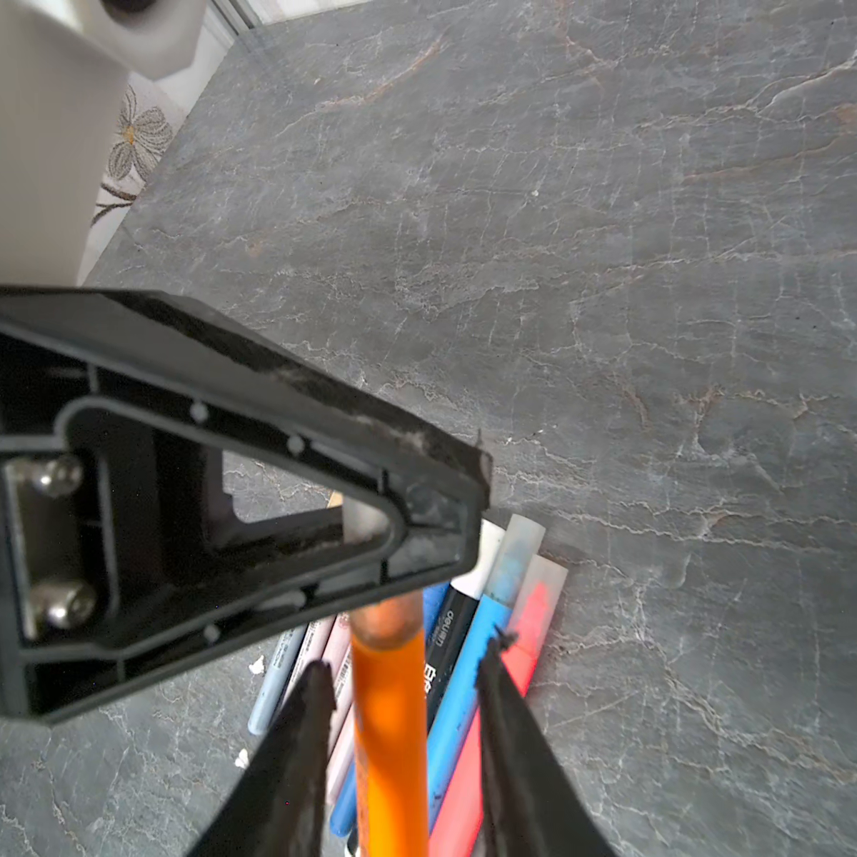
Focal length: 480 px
How much higher or lower than the tool line is the orange pen at (x=390, y=735), as seen by the wrist camera?
down by 0.003 m
Compute the depth of the orange pen at (x=390, y=735) in camera coordinates.
A) 0.044 m
B) 0.022 m
C) 0.091 m
C)
how much to nudge the hand left or right for the orange pen at (x=390, y=735)
left by 0.001 m
